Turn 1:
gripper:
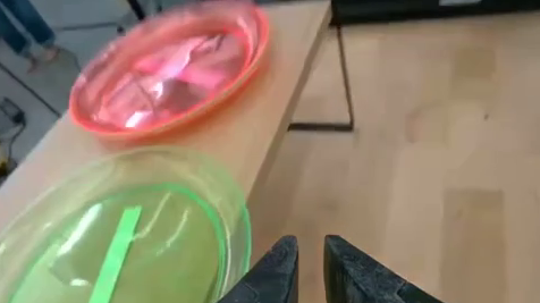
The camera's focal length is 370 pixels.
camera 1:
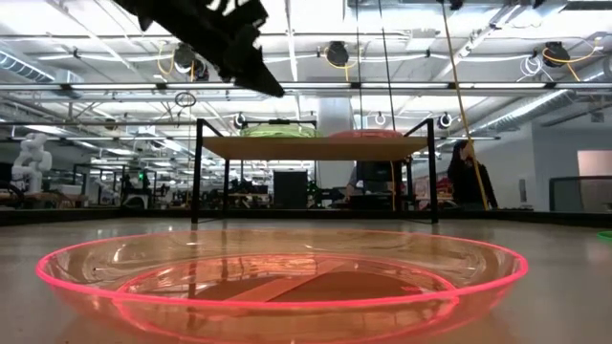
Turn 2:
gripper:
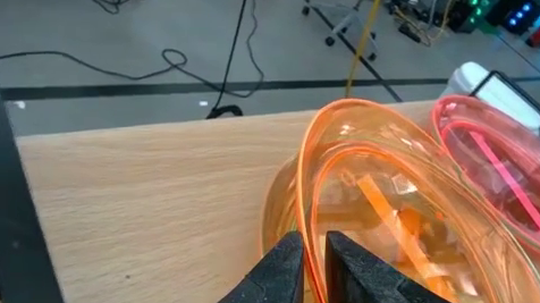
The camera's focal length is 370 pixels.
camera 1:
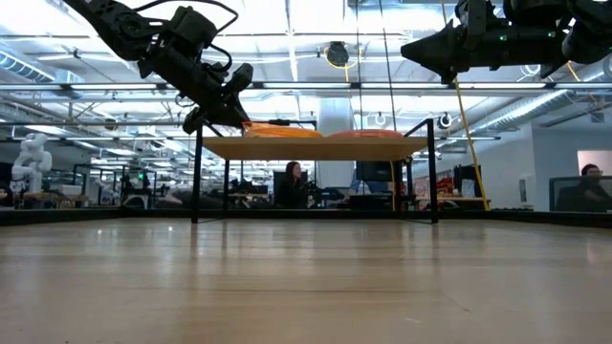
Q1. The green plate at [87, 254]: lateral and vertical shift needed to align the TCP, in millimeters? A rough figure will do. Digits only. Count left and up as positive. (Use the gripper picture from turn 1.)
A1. 119, -48

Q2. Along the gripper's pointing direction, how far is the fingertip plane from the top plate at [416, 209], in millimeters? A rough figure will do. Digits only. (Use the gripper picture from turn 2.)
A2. 88

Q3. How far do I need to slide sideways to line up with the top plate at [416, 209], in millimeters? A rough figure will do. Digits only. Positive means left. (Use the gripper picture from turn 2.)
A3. -63

